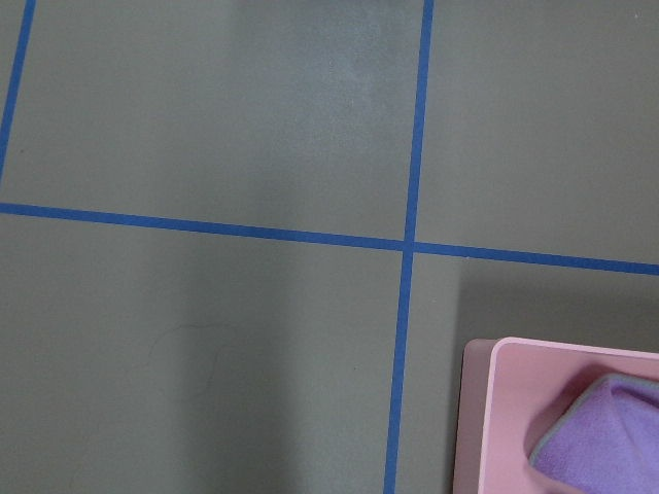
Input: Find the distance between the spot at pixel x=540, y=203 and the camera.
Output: The camera is 460 millimeters from the spot at pixel x=540, y=203.
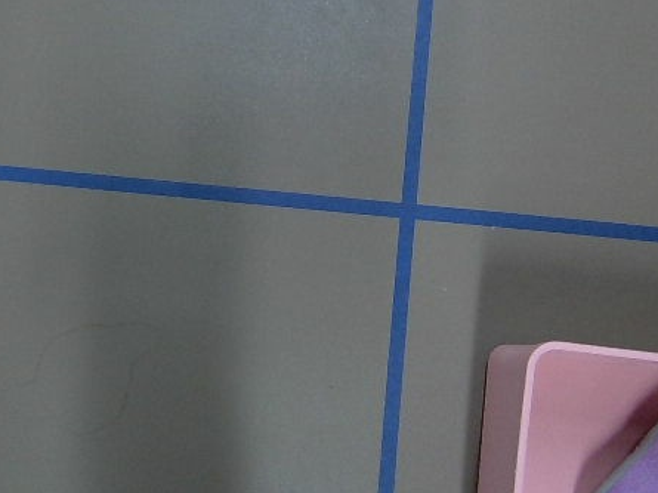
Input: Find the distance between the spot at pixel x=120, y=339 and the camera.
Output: The camera is 439 millimeters from the spot at pixel x=120, y=339.
